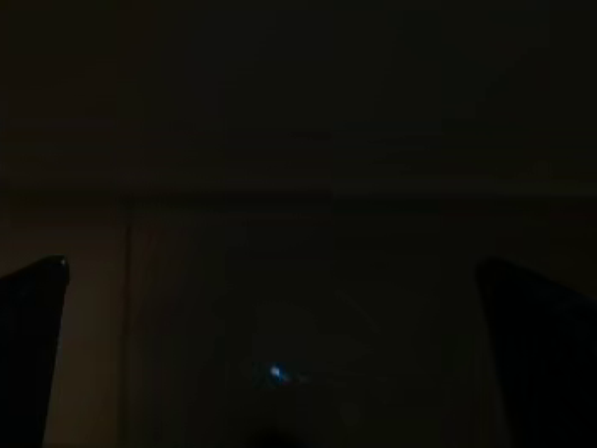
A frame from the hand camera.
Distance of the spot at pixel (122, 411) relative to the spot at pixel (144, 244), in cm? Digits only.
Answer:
16
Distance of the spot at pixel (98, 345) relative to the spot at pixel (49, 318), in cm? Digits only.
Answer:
58
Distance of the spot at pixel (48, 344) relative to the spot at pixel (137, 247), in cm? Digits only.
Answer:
58
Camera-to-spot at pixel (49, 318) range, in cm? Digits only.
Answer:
10
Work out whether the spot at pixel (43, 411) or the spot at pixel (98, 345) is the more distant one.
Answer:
spot at pixel (98, 345)
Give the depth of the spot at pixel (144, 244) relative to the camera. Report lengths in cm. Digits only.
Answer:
67
